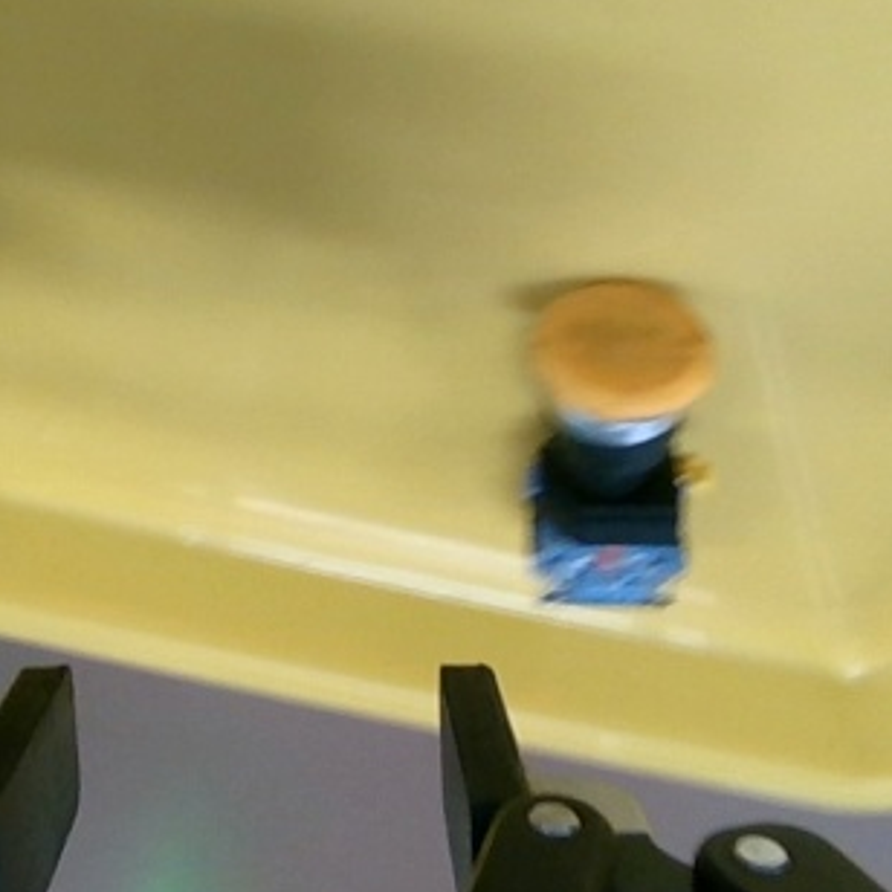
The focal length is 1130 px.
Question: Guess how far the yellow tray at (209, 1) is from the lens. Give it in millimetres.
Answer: 219 millimetres

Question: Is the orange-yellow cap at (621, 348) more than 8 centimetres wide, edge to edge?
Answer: no

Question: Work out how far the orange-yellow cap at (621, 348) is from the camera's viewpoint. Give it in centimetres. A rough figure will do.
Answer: 23 centimetres

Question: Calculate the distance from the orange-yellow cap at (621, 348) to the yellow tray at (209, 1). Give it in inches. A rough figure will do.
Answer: 4 inches

